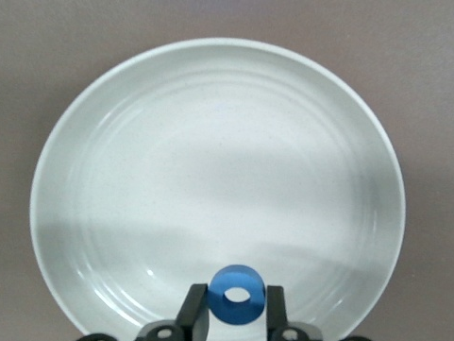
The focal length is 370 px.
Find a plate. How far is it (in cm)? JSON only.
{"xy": [213, 154], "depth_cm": 20.3}
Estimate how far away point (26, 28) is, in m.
0.183
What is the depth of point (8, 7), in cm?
18.0
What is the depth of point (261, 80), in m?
0.188
